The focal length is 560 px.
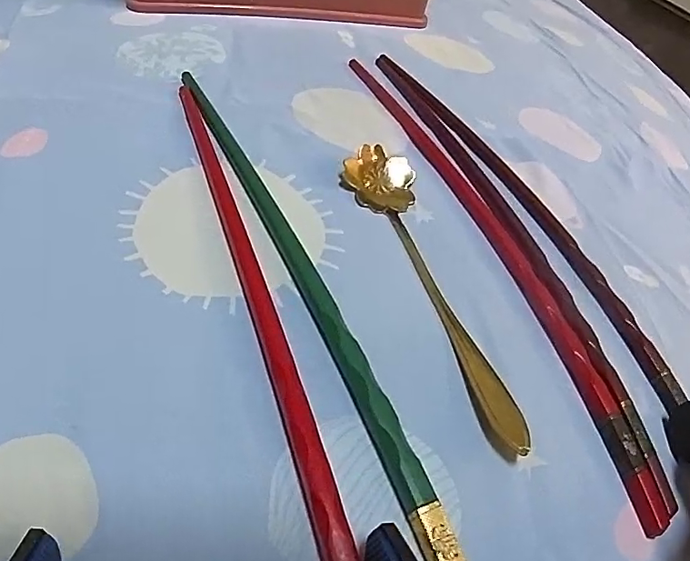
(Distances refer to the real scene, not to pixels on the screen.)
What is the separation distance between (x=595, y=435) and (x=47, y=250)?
0.177 m

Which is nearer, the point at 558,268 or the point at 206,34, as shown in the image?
the point at 558,268

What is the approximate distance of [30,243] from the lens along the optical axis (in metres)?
0.154

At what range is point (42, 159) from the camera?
0.180m

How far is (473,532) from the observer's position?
0.128 meters

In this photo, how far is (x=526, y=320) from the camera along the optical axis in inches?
7.12

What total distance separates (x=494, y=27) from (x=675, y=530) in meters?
0.343

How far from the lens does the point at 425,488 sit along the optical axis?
13.0 cm

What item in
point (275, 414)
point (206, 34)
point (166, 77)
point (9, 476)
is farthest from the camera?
point (206, 34)

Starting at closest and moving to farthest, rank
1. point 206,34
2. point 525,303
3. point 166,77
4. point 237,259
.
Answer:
point 237,259 < point 525,303 < point 166,77 < point 206,34

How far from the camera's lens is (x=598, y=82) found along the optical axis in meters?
0.361

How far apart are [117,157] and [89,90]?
0.053m

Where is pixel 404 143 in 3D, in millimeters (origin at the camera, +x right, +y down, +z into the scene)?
(26, -58, 231)

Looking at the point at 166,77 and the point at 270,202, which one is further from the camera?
the point at 166,77

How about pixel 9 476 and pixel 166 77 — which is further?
pixel 166 77

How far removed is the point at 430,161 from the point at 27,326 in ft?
0.536

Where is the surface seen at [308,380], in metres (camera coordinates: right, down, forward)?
(-0.009, 0.026, 0.145)

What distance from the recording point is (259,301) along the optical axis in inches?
6.14

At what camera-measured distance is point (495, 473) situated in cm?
14.0

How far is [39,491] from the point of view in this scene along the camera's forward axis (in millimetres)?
107

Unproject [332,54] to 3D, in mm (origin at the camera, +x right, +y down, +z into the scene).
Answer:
(-1, -117, 274)

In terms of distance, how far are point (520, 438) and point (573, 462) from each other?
2.2 centimetres

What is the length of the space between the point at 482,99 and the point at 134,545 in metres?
0.261
